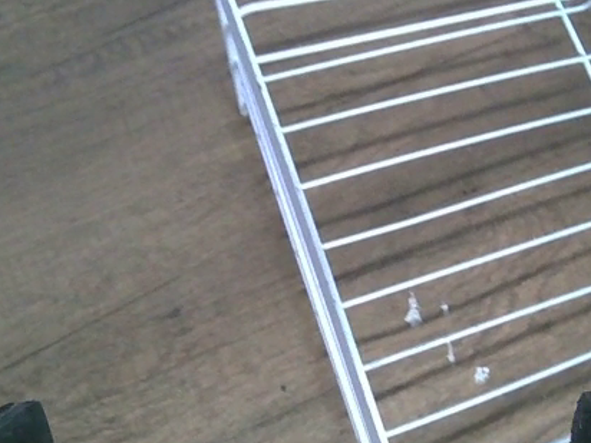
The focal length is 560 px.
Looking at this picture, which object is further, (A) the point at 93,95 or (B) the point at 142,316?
(A) the point at 93,95

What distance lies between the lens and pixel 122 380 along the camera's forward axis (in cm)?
24.9

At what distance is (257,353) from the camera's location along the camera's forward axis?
26.1 centimetres

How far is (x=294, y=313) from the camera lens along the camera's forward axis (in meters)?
0.27

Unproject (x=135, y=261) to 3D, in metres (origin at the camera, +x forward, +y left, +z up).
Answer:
(0.265, 0.075, -0.019)

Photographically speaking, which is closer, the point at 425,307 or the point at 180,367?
the point at 180,367

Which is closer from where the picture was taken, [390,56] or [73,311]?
[73,311]

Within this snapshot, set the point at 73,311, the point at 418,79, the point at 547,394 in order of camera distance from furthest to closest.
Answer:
1. the point at 418,79
2. the point at 547,394
3. the point at 73,311

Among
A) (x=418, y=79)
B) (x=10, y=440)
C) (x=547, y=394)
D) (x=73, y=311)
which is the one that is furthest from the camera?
(x=418, y=79)

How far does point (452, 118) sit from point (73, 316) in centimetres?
22.2

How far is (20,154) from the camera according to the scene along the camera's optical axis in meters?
0.27

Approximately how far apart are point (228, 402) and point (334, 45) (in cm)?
19.9

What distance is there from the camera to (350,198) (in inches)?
11.46

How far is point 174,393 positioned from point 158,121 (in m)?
0.13

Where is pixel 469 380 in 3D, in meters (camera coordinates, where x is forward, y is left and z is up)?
(0.273, -0.086, -0.078)

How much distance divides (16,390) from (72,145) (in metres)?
0.12

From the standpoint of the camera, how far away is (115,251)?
26.5 cm

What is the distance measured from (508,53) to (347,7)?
0.10 meters

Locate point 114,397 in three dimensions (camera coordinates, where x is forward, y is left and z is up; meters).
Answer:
(0.247, 0.080, -0.077)

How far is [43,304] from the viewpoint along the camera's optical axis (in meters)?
0.25

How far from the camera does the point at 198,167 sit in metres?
0.28

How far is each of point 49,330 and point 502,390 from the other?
21.6 centimetres

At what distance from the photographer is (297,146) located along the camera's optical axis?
0.968 ft
